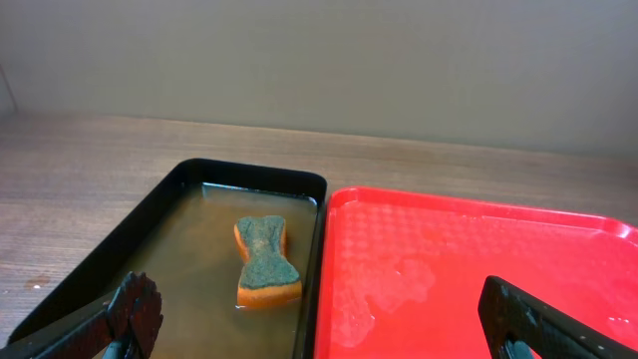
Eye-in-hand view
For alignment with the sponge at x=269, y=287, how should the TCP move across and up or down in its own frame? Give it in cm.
You'd move 4.1 centimeters left and 12.6 centimeters down.
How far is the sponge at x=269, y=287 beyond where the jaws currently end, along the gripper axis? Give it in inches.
It's 5.2 inches.
